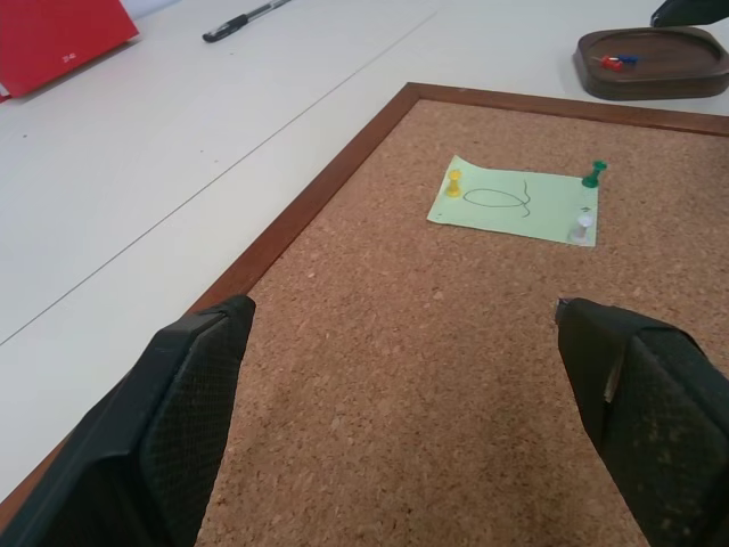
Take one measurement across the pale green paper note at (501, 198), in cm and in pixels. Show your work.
True span ≈ 7.4 cm
Endpoints: (440, 188), (597, 214)
Span in pixels = √((597 − 440)² + (214 − 188)²) = 159 px
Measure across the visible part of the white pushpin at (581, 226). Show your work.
True span ≈ 1.3 cm
Endpoints: (576, 243), (585, 215)
Span in pixels = √((585 − 576)² + (243 − 215)²) = 29 px
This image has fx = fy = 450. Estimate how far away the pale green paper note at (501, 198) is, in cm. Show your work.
Distance from the camera = focal length × true span / span in pixels = 450 × 7.4 / 159 = 20.9 cm
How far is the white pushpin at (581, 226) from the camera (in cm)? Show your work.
Distance from the camera = focal length × true span / span in pixels = 450 × 1.3 / 29 = 20.2 cm
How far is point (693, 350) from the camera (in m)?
0.068
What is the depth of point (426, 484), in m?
0.132
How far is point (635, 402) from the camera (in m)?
0.071
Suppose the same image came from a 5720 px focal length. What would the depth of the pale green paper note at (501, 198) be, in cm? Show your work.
Distance from the camera = focal length × true span / span in pixels = 5720 × 7.4 / 159 = 266.2 cm
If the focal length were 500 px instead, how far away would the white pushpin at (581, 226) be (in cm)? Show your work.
Distance from the camera = focal length × true span / span in pixels = 500 × 1.3 / 29 = 22.4 cm
